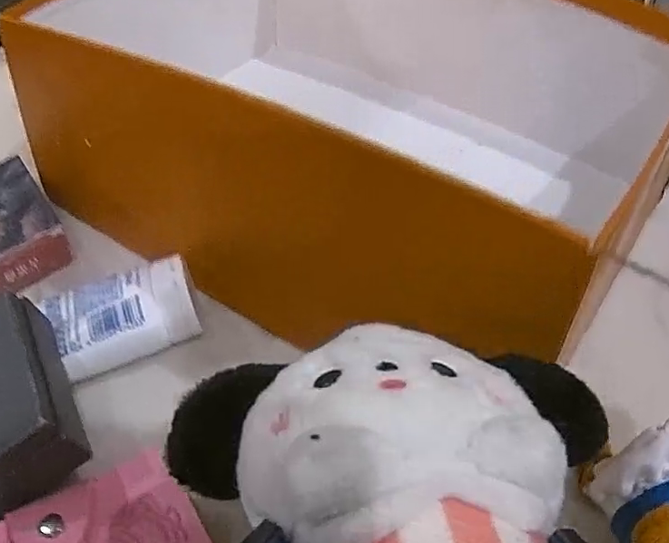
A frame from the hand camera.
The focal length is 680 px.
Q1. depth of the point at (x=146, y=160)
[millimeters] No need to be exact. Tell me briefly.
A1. 277 mm, roughly.

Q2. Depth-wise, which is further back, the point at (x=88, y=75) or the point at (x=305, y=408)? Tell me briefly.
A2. The point at (x=88, y=75) sits farther back.

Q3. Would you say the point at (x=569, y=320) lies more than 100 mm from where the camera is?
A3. Yes.

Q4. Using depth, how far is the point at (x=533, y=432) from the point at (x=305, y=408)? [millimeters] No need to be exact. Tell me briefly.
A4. 46 mm or so.

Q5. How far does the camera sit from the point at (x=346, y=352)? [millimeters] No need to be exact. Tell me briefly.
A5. I'd say 147 mm.

